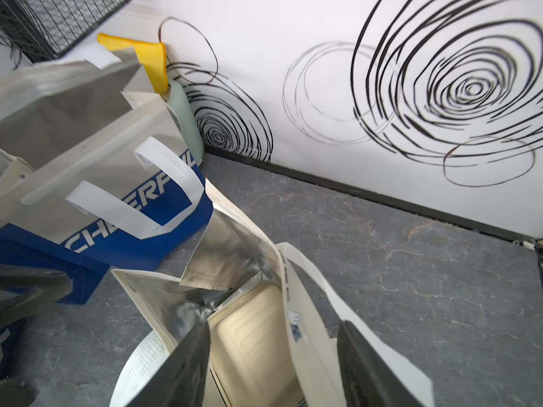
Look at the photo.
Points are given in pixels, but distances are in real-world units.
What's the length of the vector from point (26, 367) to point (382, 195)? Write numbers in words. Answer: Seventy-four centimetres.
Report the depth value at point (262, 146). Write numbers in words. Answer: Fifty-seven centimetres.
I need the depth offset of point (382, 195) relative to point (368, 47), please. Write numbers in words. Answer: Twenty-one centimetres.
